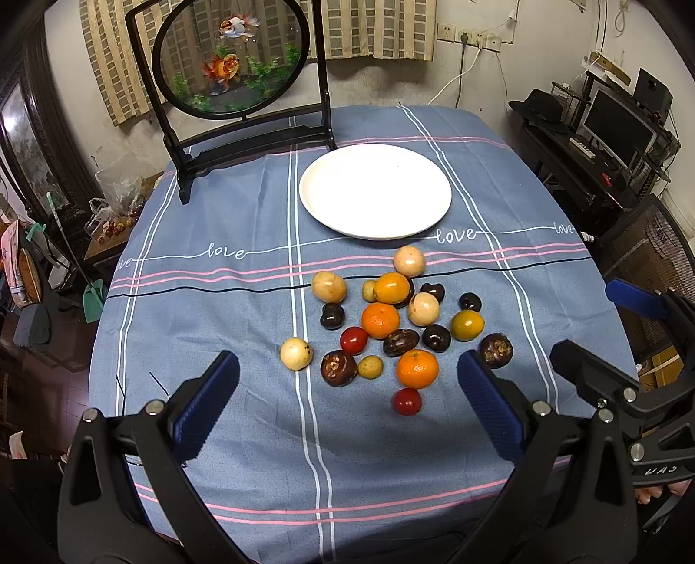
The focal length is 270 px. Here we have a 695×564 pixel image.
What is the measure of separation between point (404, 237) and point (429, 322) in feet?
0.42

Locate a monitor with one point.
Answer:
(617, 126)

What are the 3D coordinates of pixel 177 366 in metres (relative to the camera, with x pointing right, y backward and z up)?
(-0.230, -0.294, -0.124)

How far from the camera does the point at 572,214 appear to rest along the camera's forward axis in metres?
1.03

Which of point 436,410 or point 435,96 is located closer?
point 436,410

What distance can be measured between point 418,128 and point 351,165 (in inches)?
9.05

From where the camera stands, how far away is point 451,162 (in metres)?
0.48

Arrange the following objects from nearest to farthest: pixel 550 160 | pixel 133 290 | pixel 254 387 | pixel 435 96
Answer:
pixel 254 387, pixel 133 290, pixel 550 160, pixel 435 96

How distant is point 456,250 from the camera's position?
382 mm

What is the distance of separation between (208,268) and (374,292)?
261 mm

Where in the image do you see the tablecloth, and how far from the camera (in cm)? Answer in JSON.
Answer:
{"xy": [217, 304], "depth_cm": 34.6}

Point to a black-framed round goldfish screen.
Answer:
(230, 57)

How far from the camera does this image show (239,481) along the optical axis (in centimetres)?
21.9

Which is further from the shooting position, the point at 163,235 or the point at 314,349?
the point at 163,235

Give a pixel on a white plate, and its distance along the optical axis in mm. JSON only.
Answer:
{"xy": [376, 191], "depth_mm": 454}

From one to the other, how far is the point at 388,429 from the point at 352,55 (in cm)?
114.2

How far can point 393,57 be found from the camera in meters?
0.73

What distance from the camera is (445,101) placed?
100.8cm

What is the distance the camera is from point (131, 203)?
87.9 centimetres

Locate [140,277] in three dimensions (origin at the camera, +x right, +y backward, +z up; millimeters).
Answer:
(-369, -371, -4)

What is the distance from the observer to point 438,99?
100.4 cm
